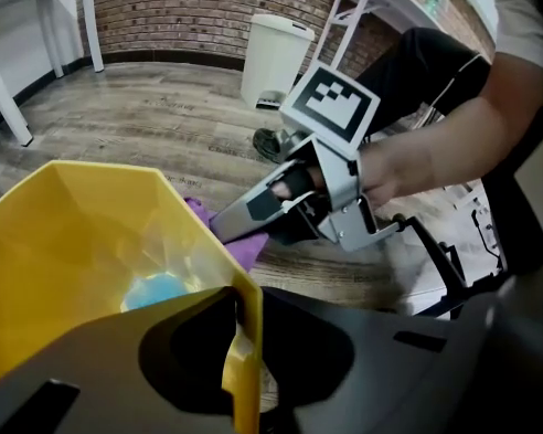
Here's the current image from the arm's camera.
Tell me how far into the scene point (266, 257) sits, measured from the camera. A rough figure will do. 39 cm
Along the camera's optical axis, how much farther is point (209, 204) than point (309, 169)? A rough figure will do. 26 cm
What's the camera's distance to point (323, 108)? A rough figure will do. 11 cm
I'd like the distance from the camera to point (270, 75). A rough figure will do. 57 cm
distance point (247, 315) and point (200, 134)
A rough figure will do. 59 cm
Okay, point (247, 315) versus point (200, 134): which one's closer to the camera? point (247, 315)
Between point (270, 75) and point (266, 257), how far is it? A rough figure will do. 71 cm
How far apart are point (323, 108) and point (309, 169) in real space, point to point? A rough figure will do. 5 cm
